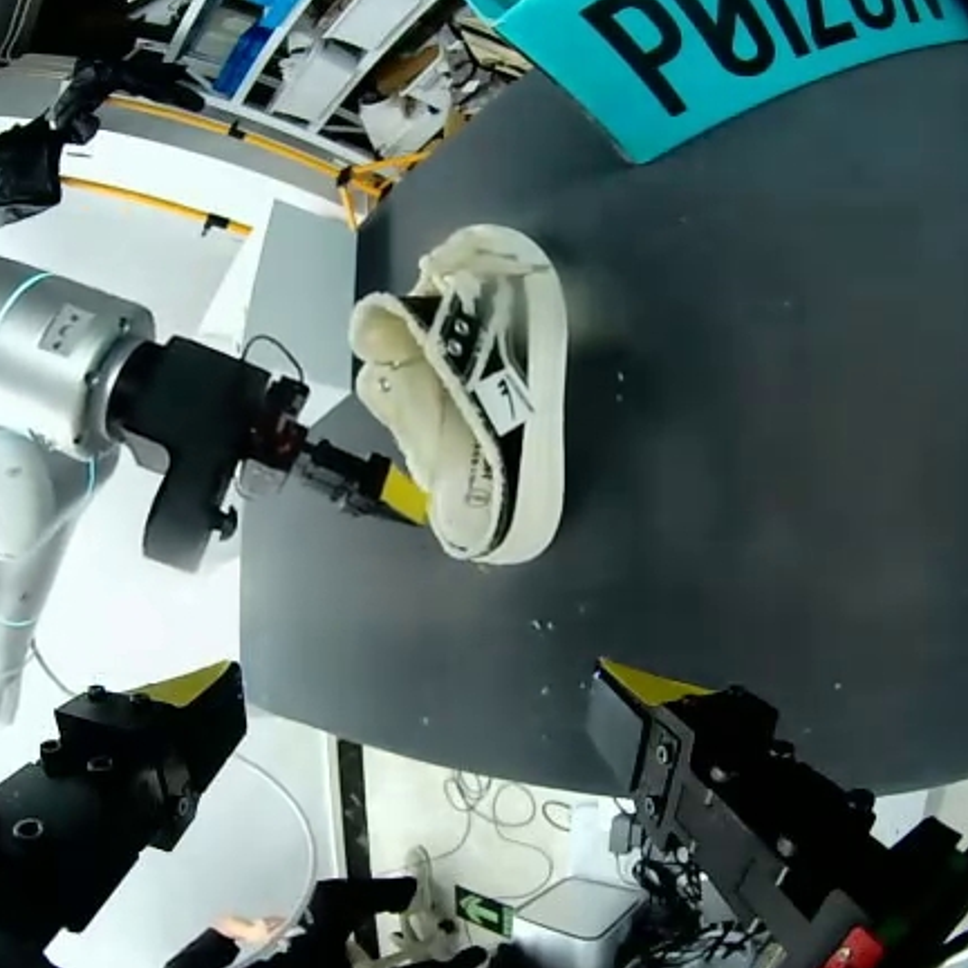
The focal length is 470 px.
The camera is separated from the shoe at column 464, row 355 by 0.264 m.
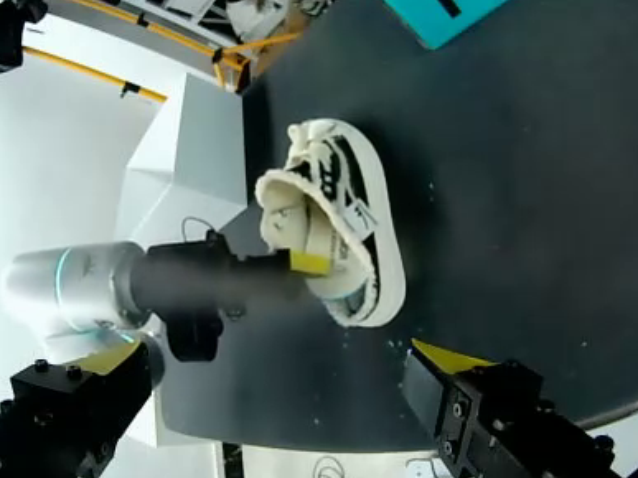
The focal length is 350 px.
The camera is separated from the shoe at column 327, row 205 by 0.313 m.
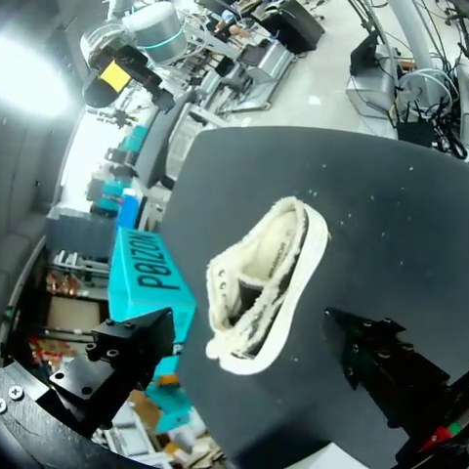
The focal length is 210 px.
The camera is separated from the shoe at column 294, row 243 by 0.221 m.
